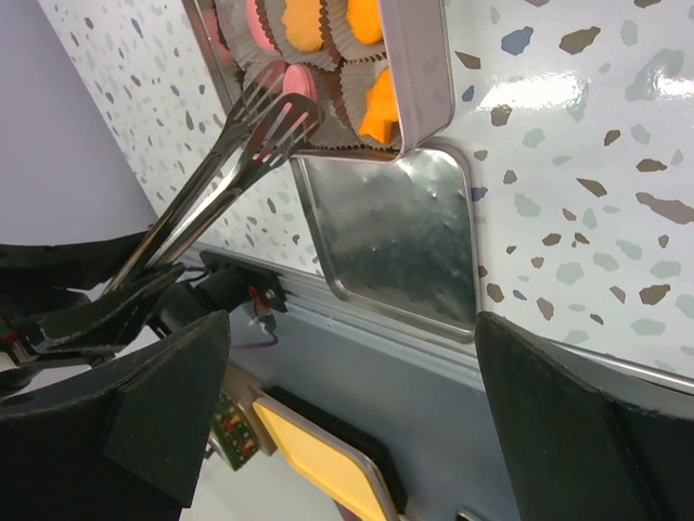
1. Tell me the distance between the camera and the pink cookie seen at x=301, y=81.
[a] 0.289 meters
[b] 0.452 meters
a
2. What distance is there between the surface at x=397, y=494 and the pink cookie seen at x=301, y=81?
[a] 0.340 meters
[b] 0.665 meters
b
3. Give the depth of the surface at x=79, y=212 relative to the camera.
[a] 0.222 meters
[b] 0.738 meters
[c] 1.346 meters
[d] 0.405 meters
b
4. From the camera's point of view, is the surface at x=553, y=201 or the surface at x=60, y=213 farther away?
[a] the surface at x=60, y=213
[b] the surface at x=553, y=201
a
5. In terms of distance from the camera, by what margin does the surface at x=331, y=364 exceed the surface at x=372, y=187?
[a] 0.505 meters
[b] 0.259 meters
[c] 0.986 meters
b
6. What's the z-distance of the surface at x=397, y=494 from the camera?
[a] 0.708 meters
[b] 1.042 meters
a
